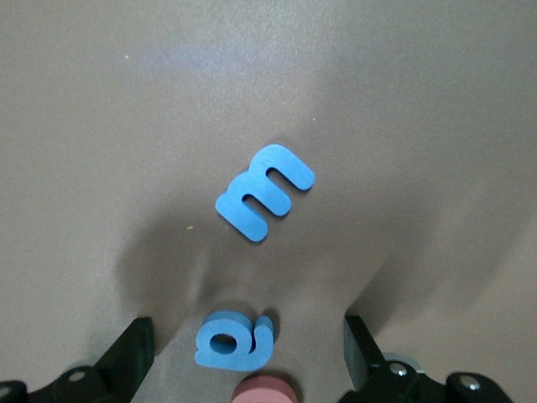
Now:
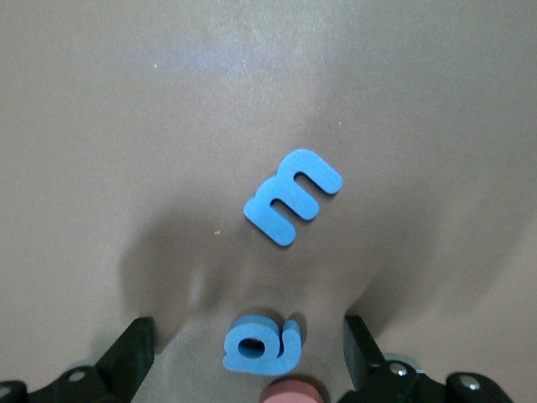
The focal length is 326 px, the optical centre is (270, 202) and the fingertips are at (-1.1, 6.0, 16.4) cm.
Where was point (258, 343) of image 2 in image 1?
[230, 339]
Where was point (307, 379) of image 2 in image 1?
[280, 375]
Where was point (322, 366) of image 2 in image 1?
[295, 362]
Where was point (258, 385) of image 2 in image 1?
[231, 381]
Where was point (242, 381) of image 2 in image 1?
[215, 377]
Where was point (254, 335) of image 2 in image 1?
[226, 331]
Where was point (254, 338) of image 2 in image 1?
[226, 334]
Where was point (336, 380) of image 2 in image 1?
[310, 377]
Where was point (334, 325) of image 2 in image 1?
[307, 321]
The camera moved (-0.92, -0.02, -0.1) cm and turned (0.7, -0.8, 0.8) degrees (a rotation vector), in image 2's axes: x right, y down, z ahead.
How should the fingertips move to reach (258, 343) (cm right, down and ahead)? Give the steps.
Same point in image 1: (230, 339)
Lens distortion: small
Corrected for the turn = (230, 339) rotated by (-0.7, 0.8, -0.8) degrees = (236, 344)
Parallax in x = 236 − 258 = -22 px
Pixels from centre = 236 − 270 = -34 px
Depth = (focal length × move right − pixels from centre × move ahead) / parallax = (326 × (-0.92) − (-34) × (-0.1)) / (-22) = (-299.92 − 3.4) / (-22) = -303.32 / (-22) = 13.8 cm
Right of the camera = (x − centre x) × depth / focal length = (258 − 270) × 13.8 / 326 = -0.5 cm
Down from the camera = (y − centre y) × depth / focal length = (343 − 202) × 13.8 / 326 = 6.0 cm
Offset = (right, down, depth) − fingertips = (-0.5, 6.0, 13.8) − (-1.1, 6.0, 16.4) = (0.6, 0.0, -2.6) cm
Between the fingers? maybe
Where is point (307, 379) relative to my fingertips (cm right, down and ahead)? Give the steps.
Same point in image 1: (280, 375)
Lens distortion: small
Corrected for the turn = (280, 375) rotated by (-0.7, 0.8, -0.8) degrees = (287, 380)
Parallax in x = 287 − 307 = -20 px
Pixels from centre = 287 − 270 = 17 px
Depth = (focal length × move right − pixels from centre × move ahead) / parallax = (326 × (-0.92) − 17 × (-0.1)) / (-20) = (-299.92 − (-1.7)) / (-20) = -298.22 / (-20) = 14.9 cm
Right of the camera = (x − centre x) × depth / focal length = (307 − 270) × 14.9 / 326 = 1.7 cm
Down from the camera = (y − centre y) × depth / focal length = (379 − 202) × 14.9 / 326 = 8.1 cm
Offset = (right, down, depth) − fingertips = (1.7, 8.1, 14.9) − (-1.1, 6.0, 16.4) = (2.8, 2.1, -1.5) cm
Between the fingers? no
